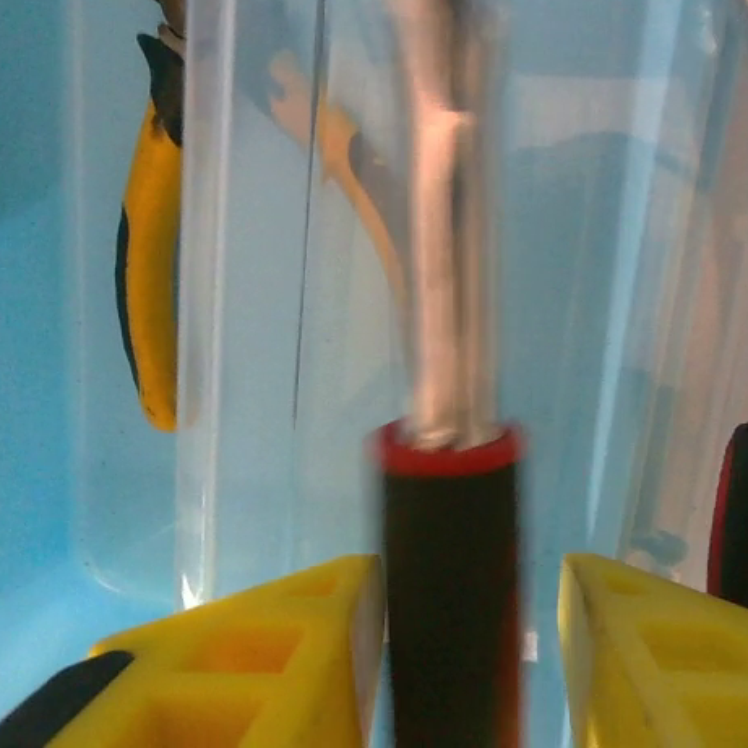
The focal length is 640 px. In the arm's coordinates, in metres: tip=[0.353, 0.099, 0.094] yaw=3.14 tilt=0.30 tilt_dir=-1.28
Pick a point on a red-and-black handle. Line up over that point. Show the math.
Red-and-black handle: pixel (451, 505)
Spot straight below the gripper: (471, 586)
Gap right in the picture ≈ -0.001 m
Gap up in the picture ≈ 0.021 m
Picture right, in the arm's axes = (cos(yaw), sin(yaw)) = (cos(3.14), sin(3.14)) = (-1.000, 0.002)
Picture up, in the arm's axes = (-sin(yaw), cos(yaw)) = (-0.002, -1.000)
Move = gap right × picture right + gap up × picture up = -0.001 × (-1.000, 0.002) + 0.021 × (-0.002, -1.000) = (0.001, -0.021) m
Target = tip + move = (0.353, 0.099) + (0.001, -0.021) = (0.354, 0.078) m
Length of the move = √(0.001² + (-0.021)²) = 0.021 m
Already lined up (within 0.02 m)? 0.021 ≥ 0.02, so no
